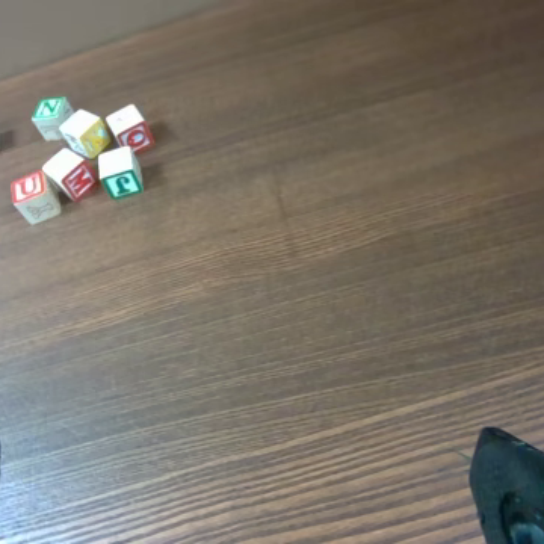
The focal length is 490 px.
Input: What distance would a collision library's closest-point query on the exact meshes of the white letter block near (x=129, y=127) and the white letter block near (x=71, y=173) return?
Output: 0.034m
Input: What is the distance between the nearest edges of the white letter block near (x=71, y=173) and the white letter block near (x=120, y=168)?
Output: 0.013m
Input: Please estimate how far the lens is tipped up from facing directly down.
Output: 32 deg
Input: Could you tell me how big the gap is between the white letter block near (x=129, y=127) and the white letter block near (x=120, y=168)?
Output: 0.022m
